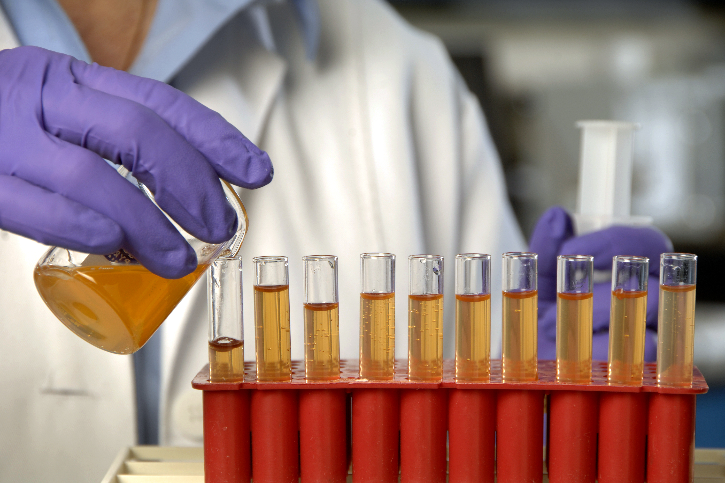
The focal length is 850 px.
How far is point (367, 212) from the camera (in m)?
0.565
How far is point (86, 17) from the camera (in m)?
0.491
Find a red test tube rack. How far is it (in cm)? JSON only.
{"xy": [457, 411], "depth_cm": 37.5}
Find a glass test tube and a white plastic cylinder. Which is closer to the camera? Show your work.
Glass test tube: pixel (676, 319), depth ≈ 37.0 cm
White plastic cylinder: pixel (606, 176), depth ≈ 48.1 cm
Comparison: 37.0 < 48.1
Answer: glass test tube
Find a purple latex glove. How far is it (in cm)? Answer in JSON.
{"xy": [603, 253], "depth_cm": 45.9}
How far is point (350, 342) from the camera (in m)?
0.544
